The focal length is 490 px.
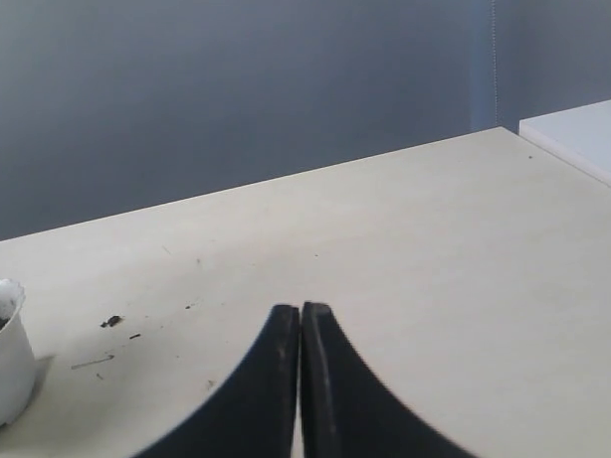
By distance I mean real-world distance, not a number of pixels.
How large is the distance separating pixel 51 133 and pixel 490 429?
0.861m

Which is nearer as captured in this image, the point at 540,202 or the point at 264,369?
the point at 264,369

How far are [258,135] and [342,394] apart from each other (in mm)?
881

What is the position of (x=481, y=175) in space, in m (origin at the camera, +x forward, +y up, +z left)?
(0.626, 0.069, -0.224)

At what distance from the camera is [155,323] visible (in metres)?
0.466

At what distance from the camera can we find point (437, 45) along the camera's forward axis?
88.8 centimetres

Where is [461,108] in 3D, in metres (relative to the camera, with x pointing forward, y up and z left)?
(0.948, 0.234, -0.302)

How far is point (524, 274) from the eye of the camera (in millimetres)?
447

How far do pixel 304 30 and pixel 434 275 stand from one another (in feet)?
1.866

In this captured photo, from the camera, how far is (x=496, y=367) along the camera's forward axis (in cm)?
36.2

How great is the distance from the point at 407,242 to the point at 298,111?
482 millimetres

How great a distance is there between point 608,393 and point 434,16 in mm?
727

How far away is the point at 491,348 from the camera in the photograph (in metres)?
0.378

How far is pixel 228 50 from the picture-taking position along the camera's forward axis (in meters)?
0.854

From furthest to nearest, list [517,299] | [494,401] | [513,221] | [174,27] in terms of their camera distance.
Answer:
[174,27] > [513,221] > [517,299] > [494,401]

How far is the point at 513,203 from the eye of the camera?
0.557 meters

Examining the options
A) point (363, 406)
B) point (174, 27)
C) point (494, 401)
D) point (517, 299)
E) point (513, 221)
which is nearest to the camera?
point (363, 406)

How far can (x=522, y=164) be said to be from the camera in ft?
2.089

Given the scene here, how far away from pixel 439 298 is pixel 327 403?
0.378 m

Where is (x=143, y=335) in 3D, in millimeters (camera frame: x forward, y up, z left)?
(454, -97, 147)

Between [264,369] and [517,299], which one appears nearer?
[264,369]

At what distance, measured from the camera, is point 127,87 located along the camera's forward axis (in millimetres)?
866

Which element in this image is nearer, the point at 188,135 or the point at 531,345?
the point at 531,345
